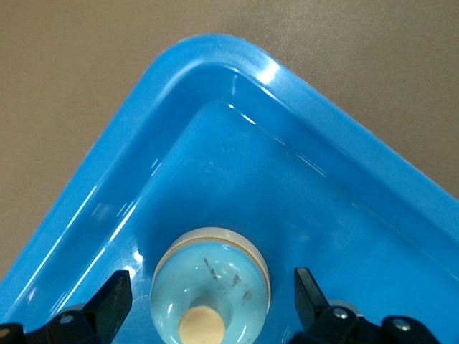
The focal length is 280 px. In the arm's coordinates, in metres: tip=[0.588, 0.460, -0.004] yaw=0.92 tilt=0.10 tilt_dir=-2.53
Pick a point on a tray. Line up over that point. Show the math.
Tray: at (220, 140)
Where the gripper would land: (212, 274)
Gap right in the picture ≈ 0.007 m
Gap up in the picture ≈ 0.078 m
Picture right, in the arm's axes = (cos(yaw), sin(yaw)) = (cos(0.92), sin(0.92)) = (0.606, 0.796)
Picture up, in the arm's axes = (-sin(yaw), cos(yaw)) = (-0.796, 0.606)
Move = gap right · picture right + gap up · picture up = 0.007 · (0.606, 0.796) + 0.078 · (-0.796, 0.606) = (-0.058, 0.053) m
Goal = tip + move = (0.588, 0.460) + (-0.058, 0.053) = (0.530, 0.513) m
Distance to move = √((-0.058)² + 0.053²) = 0.079 m
Lined up before moving (within 0.02 m)? 0.079 ≥ 0.02, so no
